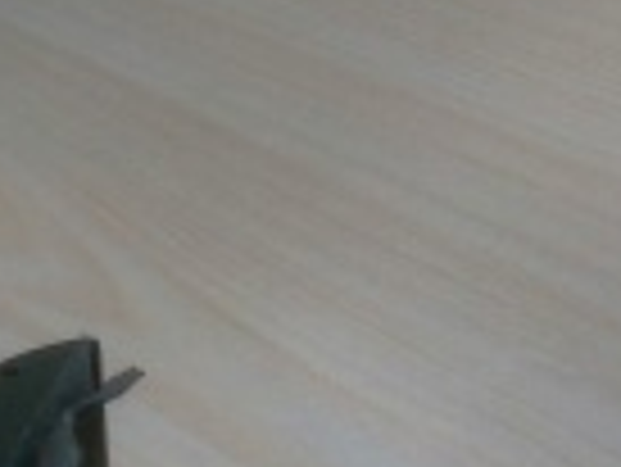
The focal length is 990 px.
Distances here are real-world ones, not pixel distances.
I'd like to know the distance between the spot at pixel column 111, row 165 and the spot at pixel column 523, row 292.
0.091 m
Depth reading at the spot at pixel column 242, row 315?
0.177 m
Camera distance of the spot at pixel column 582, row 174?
0.184 m
